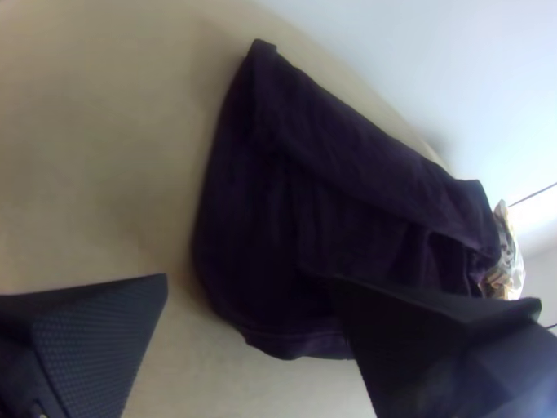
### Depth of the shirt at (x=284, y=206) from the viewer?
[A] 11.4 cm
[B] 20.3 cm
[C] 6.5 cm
B

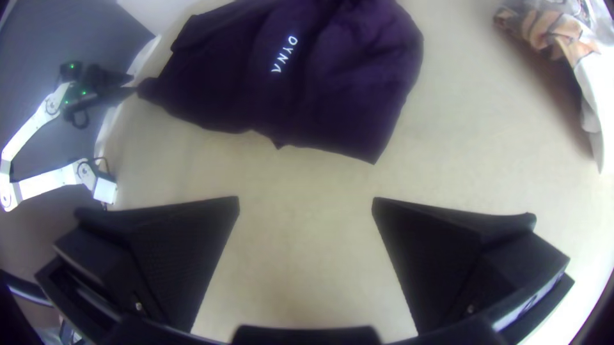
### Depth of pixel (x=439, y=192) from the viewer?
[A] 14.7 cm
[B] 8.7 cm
A

